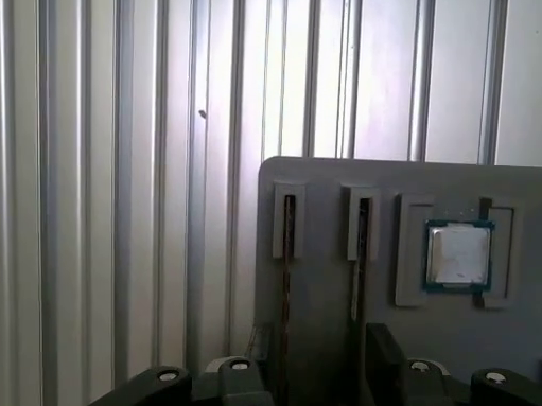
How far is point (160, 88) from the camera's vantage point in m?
0.227

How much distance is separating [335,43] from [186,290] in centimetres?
15.6

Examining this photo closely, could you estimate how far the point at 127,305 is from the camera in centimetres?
23.3

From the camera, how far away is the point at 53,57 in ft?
0.745

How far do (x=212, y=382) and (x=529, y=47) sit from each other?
0.232 metres

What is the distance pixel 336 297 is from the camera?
221 mm

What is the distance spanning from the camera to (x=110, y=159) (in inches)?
9.02

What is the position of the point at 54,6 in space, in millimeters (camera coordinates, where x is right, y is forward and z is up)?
(-112, 226, 102)

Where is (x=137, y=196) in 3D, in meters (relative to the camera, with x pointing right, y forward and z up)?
(-0.072, 0.230, 0.003)

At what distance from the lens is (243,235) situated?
0.752 ft

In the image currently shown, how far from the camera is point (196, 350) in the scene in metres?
0.233

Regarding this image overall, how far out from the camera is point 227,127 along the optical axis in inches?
8.94

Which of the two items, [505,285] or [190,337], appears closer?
[505,285]

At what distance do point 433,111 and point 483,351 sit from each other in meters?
0.135

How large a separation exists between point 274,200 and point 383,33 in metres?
0.108

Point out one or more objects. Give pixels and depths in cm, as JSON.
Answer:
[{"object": "processor chip", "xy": [459, 256], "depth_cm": 20.8}, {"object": "grey holder tray", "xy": [523, 179], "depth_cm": 21.7}]
